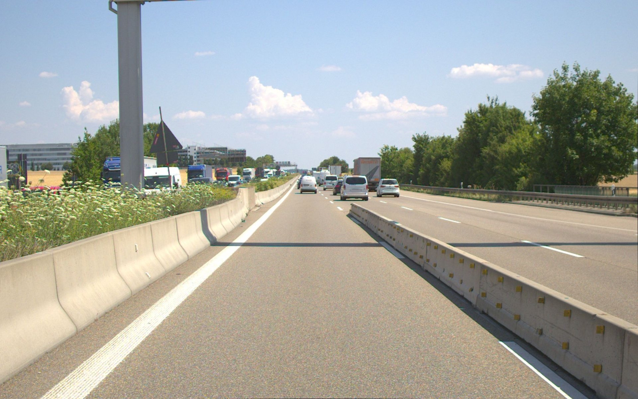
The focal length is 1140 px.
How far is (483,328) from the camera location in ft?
38.7

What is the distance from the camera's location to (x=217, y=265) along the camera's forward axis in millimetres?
19872

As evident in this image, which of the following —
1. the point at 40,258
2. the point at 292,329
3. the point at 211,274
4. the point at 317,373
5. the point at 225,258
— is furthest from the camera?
the point at 225,258

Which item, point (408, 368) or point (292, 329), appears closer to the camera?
point (408, 368)

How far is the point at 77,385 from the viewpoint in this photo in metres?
8.42

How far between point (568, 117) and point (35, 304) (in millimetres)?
69091

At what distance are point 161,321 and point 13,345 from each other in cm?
345

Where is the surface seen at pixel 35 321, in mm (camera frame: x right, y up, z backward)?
(-2403, -1066, -9711)

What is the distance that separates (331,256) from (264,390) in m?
14.6

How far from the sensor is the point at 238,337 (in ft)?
36.1

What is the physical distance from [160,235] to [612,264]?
8.39 m

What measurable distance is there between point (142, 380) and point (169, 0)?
62.4 feet

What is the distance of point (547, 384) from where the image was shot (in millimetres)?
8620

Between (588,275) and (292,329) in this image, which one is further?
(588,275)

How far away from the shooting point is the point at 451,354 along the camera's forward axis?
10.1 metres

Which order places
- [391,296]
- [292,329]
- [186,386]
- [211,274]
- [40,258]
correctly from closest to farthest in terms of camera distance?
[186,386], [40,258], [292,329], [391,296], [211,274]

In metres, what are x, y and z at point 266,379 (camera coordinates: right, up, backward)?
(-0.39, -1.39, -8.68)

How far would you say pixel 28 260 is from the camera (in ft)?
34.5

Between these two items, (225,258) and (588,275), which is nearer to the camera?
(588,275)

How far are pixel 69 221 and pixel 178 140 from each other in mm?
24999

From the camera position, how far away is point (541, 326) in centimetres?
1036

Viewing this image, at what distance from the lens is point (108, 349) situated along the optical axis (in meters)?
10.1

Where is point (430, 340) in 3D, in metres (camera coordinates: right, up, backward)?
(1.09, -1.38, -10.92)
